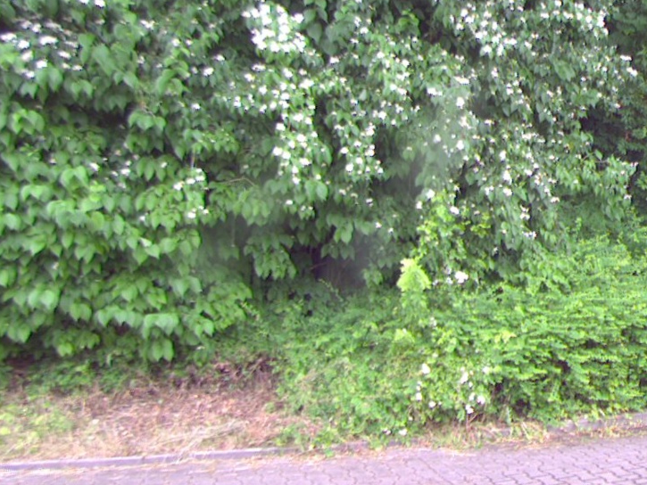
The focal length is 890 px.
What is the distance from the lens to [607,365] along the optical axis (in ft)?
23.4

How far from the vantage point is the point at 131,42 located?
7.17m

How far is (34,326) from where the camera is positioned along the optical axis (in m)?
7.32

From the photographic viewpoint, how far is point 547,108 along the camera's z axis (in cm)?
773

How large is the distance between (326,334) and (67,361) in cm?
188

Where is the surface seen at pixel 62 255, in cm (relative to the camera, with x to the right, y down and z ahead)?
(-173, 9, 661)

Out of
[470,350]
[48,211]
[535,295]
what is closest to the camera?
[48,211]

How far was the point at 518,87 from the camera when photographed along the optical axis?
288 inches

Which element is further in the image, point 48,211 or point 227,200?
point 227,200

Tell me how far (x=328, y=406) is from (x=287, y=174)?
5.48 feet

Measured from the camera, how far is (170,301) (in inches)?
273

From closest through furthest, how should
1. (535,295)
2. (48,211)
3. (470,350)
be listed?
1. (48,211)
2. (470,350)
3. (535,295)

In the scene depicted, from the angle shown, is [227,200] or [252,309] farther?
[252,309]

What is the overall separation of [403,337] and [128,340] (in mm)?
2055

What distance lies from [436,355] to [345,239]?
1.32 metres

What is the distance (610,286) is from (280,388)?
2.88 meters

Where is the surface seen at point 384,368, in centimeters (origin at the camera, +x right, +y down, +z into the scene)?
(48, 94, 691)

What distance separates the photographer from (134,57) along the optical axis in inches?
275

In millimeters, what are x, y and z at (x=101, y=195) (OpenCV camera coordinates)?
(-1464, -300, 6520)

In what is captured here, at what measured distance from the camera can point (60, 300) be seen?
22.1 feet

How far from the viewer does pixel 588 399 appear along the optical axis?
24.1 feet

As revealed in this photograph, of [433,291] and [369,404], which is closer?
[369,404]

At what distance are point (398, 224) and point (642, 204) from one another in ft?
12.1
